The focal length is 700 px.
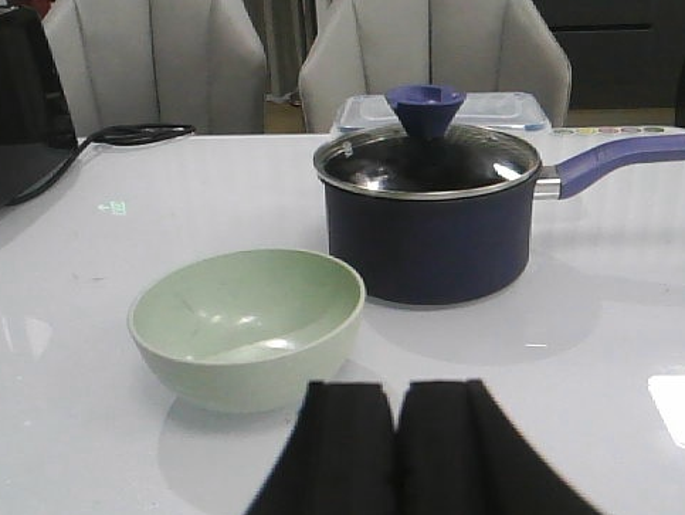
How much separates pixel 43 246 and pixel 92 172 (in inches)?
7.74

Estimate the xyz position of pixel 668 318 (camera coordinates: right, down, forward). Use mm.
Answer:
(227, 42, 478)

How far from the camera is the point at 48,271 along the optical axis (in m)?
0.59

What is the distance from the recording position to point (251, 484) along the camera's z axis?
1.196 feet

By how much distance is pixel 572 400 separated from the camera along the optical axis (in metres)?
0.41

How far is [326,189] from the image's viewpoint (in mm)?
517

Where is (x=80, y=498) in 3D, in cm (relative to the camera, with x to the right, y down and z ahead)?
(-13.1, 12.0, 36.3)

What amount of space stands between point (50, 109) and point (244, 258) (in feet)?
1.42

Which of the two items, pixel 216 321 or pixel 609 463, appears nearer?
pixel 609 463

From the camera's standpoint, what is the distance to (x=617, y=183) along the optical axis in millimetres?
709

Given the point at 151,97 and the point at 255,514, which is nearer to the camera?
the point at 255,514

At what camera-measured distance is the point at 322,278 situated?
46.9 centimetres

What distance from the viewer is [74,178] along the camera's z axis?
2.619 feet

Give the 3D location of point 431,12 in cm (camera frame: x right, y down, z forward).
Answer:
(17.6, -48.3, 136.4)

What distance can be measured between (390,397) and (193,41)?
130.4cm

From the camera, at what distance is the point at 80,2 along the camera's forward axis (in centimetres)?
152.2

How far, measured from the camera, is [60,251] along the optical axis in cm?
62.7

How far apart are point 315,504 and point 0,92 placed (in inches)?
28.76

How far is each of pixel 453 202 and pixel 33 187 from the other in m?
0.49

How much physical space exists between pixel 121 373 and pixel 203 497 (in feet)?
0.43

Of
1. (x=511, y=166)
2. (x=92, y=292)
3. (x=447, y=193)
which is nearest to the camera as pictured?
(x=447, y=193)

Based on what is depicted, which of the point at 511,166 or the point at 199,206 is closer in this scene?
the point at 511,166

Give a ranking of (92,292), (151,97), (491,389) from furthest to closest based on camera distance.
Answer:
(151,97)
(92,292)
(491,389)
